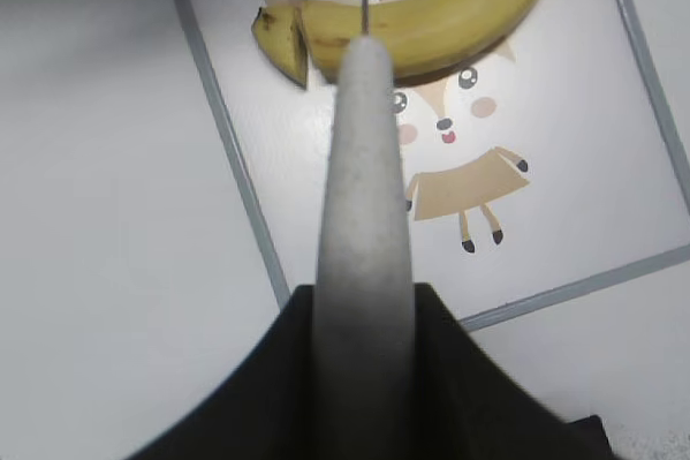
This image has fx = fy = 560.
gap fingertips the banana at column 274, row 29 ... 204 mm
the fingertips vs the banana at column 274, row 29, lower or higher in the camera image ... lower
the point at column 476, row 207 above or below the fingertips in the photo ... above
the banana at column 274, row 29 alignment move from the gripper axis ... left: 41 mm, then up: 40 mm
